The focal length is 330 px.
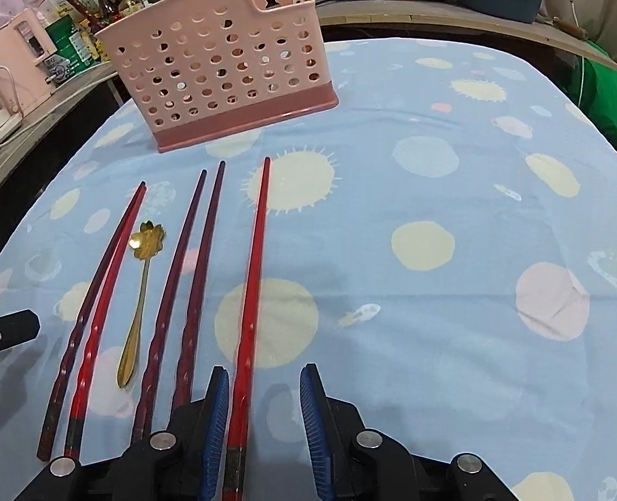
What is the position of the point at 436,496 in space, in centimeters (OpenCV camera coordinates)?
(3.4, 5.7, 6.1)

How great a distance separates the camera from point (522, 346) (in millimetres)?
128

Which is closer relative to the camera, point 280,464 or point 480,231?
point 280,464

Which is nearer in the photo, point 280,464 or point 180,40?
point 280,464

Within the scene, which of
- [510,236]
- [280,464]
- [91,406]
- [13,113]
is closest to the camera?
[280,464]

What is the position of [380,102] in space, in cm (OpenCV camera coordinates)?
(7.0, -13.7, 28.6)

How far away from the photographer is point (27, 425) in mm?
135

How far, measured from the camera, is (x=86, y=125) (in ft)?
1.854

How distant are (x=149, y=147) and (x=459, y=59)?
404mm

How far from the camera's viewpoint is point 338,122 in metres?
0.270

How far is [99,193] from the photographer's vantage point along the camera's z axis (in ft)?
0.943

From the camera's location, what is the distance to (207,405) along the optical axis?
0.088m

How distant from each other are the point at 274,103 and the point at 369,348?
0.235 meters

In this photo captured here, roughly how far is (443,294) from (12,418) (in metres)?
0.282

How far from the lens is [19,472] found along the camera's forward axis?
11.3 cm

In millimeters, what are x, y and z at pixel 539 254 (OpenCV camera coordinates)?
(132, -3, 157)

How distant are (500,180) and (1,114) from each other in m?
0.811

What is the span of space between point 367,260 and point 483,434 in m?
0.104

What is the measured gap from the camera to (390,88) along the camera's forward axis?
1.004 feet

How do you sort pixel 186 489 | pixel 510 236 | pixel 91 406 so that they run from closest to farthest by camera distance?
pixel 186 489 → pixel 91 406 → pixel 510 236

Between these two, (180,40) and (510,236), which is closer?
(510,236)

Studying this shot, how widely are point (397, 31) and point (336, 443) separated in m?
0.655

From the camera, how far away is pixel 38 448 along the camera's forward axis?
12.3 centimetres
